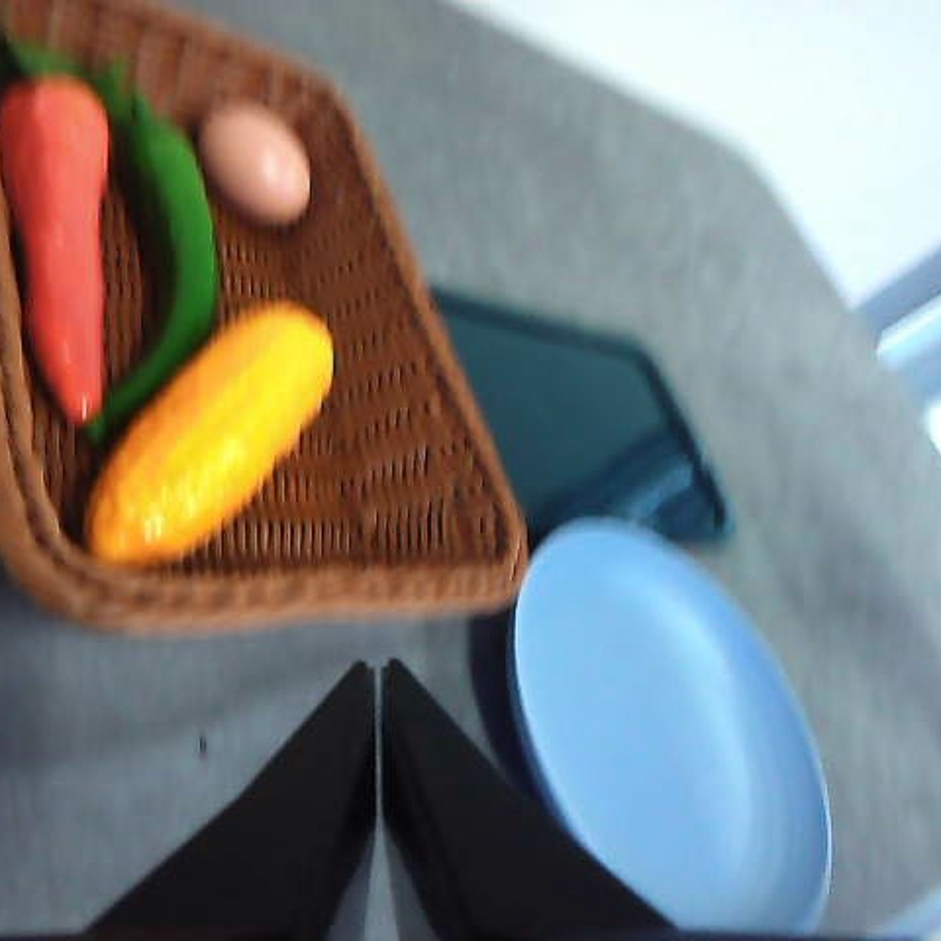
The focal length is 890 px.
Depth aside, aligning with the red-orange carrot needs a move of 115 mm to the left and 45 mm up.
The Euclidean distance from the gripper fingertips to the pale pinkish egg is 343 mm.
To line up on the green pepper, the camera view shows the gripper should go up.
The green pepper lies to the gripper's left.
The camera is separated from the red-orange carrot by 319 mm.
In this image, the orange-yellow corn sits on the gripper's left.
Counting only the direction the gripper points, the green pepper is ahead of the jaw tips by 259 mm.
